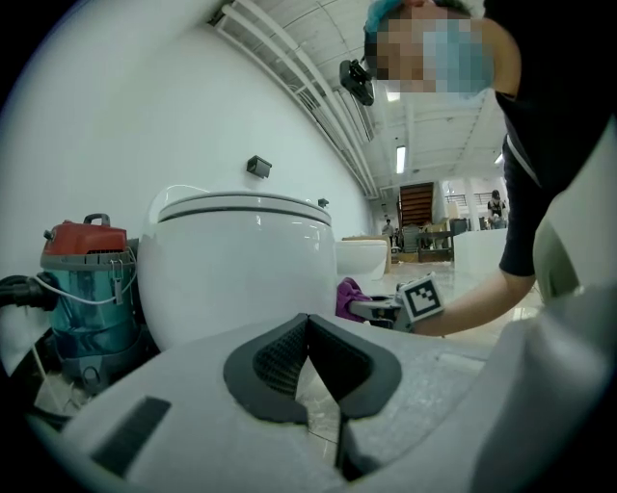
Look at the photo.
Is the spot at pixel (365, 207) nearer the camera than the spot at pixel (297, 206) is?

Nope

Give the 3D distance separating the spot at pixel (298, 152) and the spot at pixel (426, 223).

Close to 17.7ft.

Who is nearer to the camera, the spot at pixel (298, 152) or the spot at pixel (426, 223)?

The spot at pixel (298, 152) sits closer.

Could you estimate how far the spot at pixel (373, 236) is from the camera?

It's roughly 7.7ft from the lens.

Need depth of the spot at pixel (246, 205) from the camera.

Depth: 0.5ft.

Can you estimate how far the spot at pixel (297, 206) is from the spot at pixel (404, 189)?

Straight line: 20.0ft.

